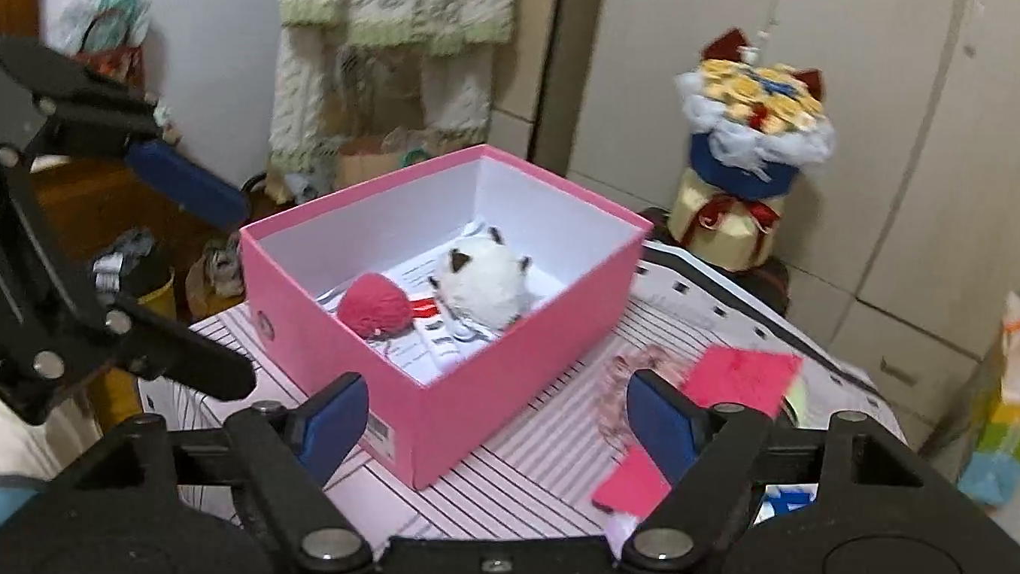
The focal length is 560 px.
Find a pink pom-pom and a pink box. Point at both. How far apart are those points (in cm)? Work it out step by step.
Pink pom-pom: pixel (374, 306), depth ≈ 45.9 cm
Pink box: pixel (526, 336), depth ≈ 36.5 cm
Gap in the image plane ≈ 12.1 cm
Depth gap = 45.9 − 36.5 = 9.4 cm
Total distance = √(gap in the image plane² + depth gap²) = √(12.1² + 9.4²) = 15.3 cm
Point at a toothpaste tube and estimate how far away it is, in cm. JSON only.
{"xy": [428, 310], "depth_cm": 50.1}
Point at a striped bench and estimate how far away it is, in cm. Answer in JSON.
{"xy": [548, 457], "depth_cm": 40.0}
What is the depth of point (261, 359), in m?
0.43
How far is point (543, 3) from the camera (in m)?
1.27
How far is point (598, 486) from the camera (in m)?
0.38
